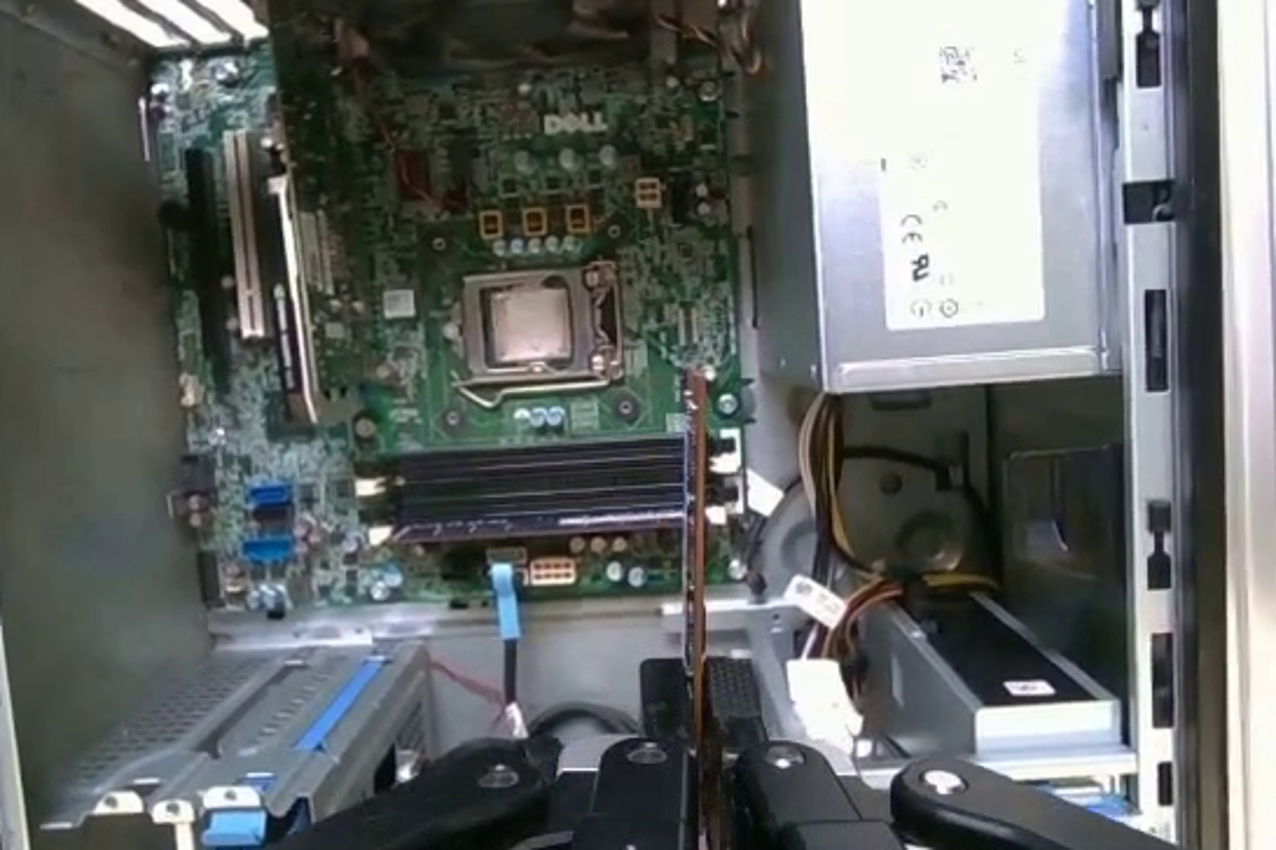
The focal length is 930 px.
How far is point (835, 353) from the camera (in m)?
0.253
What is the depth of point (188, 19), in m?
0.362
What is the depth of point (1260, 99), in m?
0.229
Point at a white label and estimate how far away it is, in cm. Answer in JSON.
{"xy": [959, 166], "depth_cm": 24.7}
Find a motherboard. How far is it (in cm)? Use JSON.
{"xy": [456, 283], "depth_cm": 39.7}
